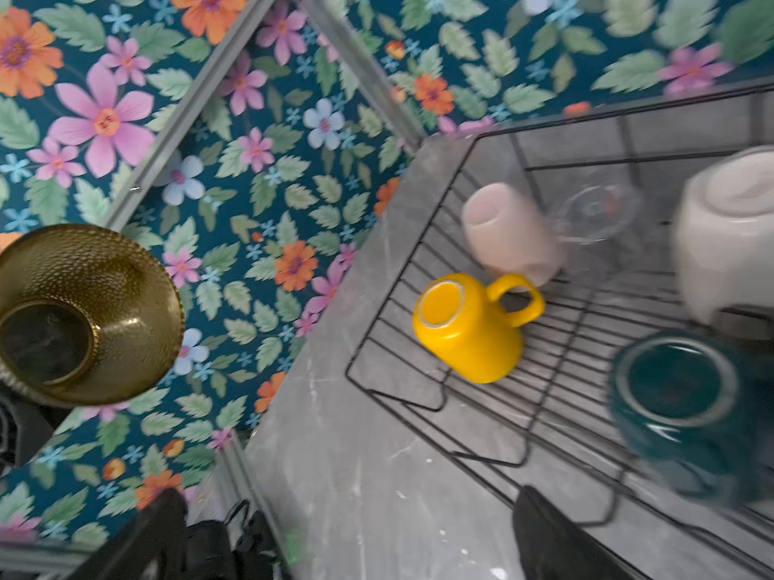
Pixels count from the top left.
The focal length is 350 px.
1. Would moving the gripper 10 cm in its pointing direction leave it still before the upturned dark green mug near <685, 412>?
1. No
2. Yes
1
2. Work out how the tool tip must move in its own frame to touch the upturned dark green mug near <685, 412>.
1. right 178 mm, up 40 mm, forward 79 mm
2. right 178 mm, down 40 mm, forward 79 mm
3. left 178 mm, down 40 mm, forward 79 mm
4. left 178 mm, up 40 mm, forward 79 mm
2
